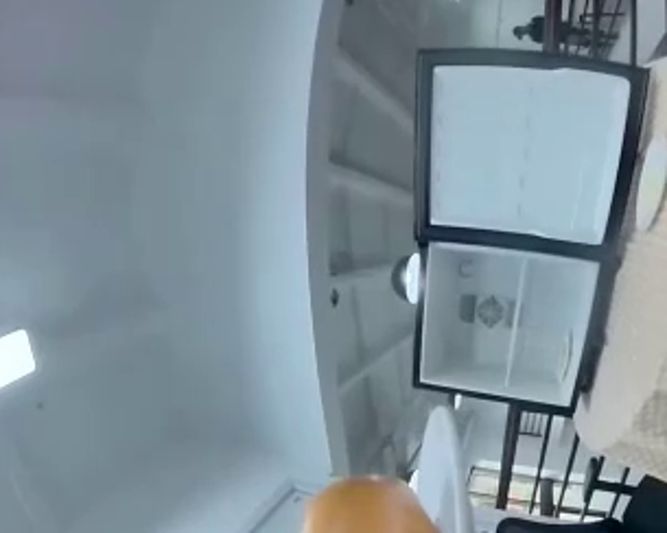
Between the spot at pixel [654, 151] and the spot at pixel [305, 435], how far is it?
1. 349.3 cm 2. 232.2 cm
2.
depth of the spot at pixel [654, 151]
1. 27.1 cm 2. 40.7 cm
2.
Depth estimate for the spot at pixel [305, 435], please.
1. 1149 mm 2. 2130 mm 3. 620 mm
2.
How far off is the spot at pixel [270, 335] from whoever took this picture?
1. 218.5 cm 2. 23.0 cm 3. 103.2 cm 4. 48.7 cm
1.
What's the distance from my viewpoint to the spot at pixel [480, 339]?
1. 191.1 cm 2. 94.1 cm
2.
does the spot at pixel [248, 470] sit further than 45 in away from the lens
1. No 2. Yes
2.
